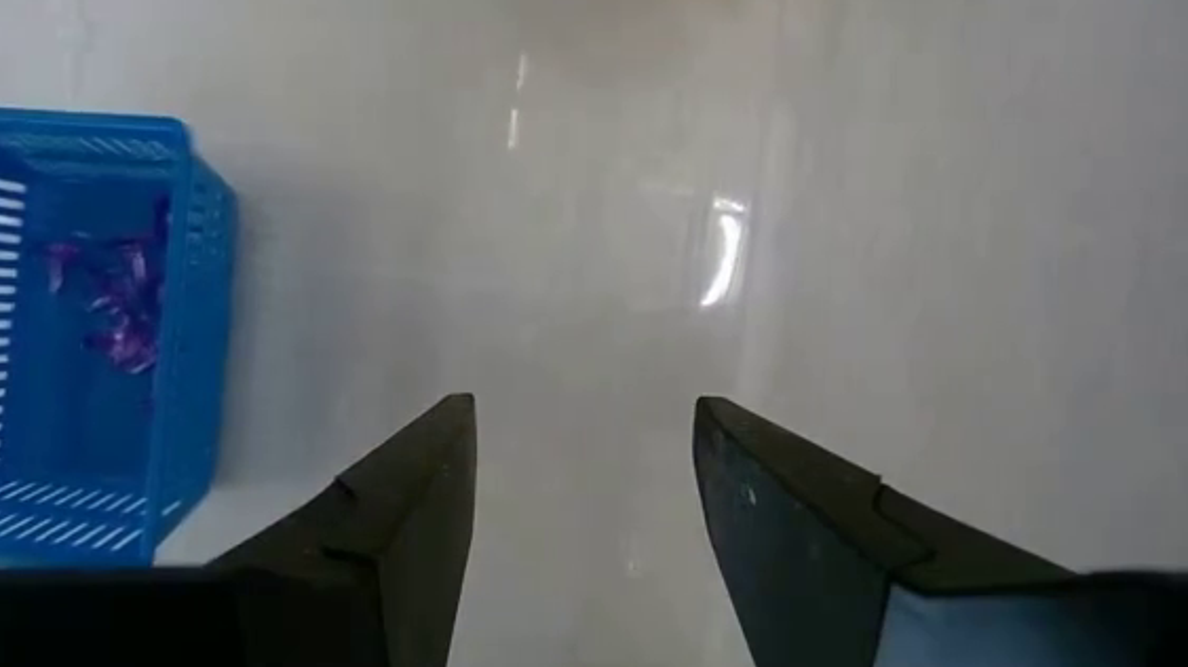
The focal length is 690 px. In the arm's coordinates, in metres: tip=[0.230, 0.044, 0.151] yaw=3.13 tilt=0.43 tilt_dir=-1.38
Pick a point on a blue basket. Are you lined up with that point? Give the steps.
Blue basket: at (34, 342)
Where the gripper would land: (592, 384)
Error right in the image ≈ -0.229 m
Error up in the image ≈ 0.018 m
Image right, in the arm's axes = (cos(yaw), sin(yaw)) = (cos(3.13), sin(3.13)) = (-1.000, 0.012)
Image up, in the arm's axes = (-sin(yaw), cos(yaw)) = (-0.012, -1.000)
Move = error right × image right + error up × image up = -0.229 × (-1.000, 0.012) + 0.018 × (-0.012, -1.000) = (0.229, -0.021) m
Target = tip + move = (0.230, 0.044) + (0.229, -0.021) = (0.459, 0.023) m
Distance to move = √(0.229² + (-0.021)²) = 0.230 m
Lined up (within 0.02 m)? 0.230 ≥ 0.02, so no
